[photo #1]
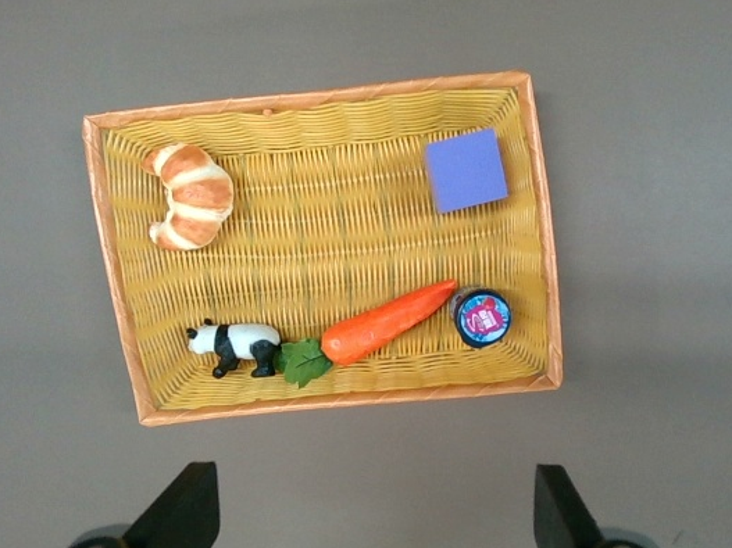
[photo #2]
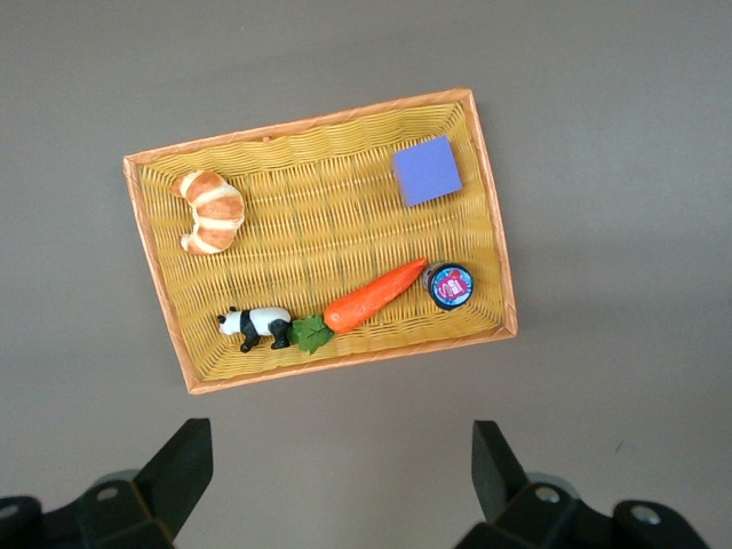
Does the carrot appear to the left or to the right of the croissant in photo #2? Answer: right
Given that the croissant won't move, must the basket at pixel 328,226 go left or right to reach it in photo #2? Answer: left
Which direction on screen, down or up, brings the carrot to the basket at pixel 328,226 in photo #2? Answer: up
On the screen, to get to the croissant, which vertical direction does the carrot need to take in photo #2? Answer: up
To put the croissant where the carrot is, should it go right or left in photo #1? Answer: right
